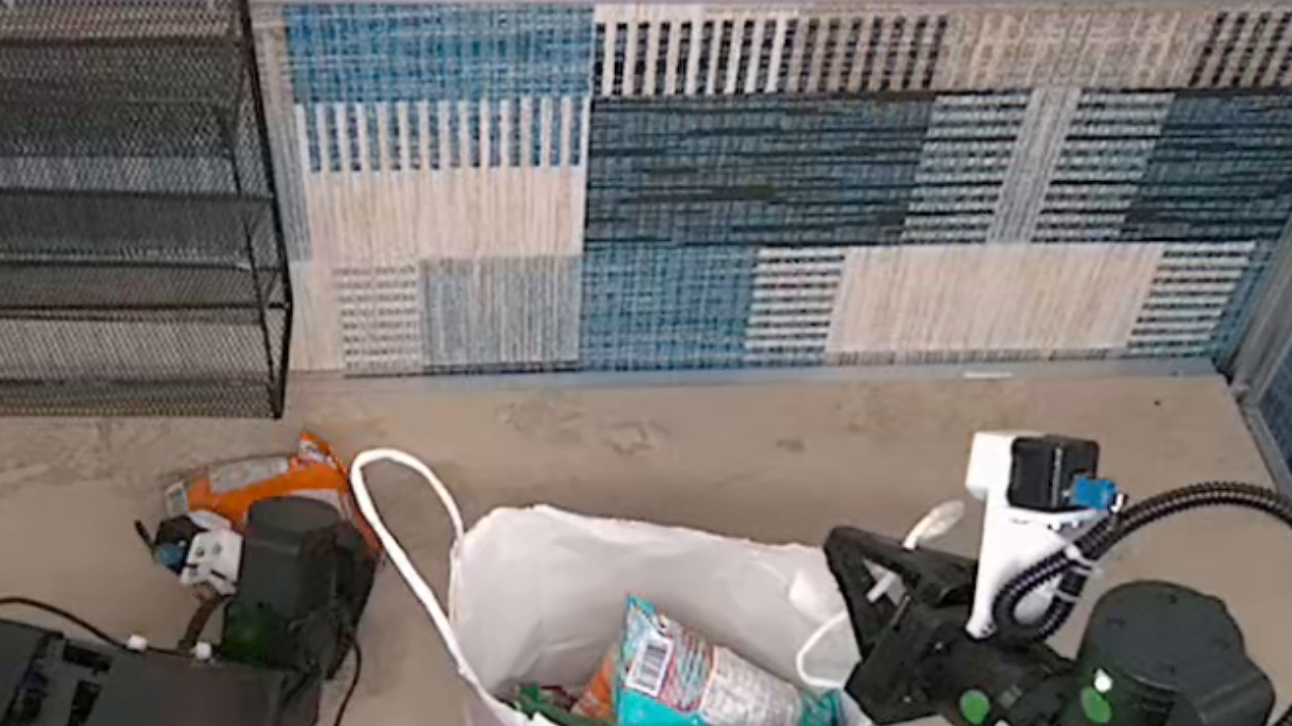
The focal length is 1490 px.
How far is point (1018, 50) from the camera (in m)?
1.07
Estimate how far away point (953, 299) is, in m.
1.24
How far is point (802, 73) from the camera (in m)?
1.08
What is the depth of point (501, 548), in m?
0.84
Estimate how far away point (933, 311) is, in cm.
125.7
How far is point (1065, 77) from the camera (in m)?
1.09
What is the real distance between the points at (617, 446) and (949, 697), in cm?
54.7
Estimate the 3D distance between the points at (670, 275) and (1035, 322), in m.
0.32
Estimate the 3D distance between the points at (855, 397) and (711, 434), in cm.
12.5
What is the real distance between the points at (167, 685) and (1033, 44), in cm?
79.8
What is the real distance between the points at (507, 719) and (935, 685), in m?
0.20
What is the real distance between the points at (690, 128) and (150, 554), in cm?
50.6
